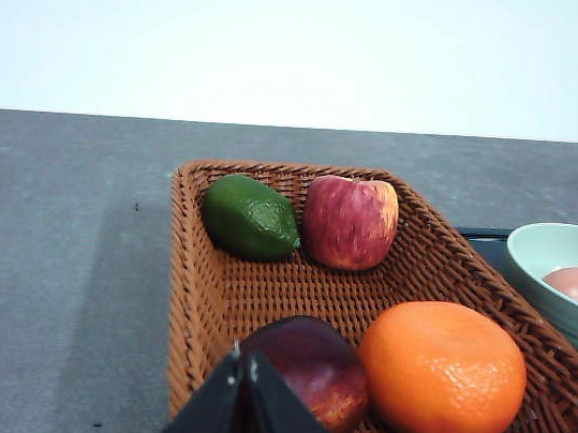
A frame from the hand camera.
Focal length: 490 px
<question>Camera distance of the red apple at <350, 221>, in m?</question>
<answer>about 0.339 metres</answer>
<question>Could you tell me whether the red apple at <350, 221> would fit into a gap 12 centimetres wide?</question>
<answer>yes</answer>
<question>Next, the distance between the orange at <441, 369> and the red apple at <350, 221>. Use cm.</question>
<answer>about 14.4 centimetres</answer>
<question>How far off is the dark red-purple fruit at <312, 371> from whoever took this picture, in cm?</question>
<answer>about 20.5 centimetres</answer>
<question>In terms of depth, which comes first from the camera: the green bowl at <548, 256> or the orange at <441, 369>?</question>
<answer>the orange</answer>
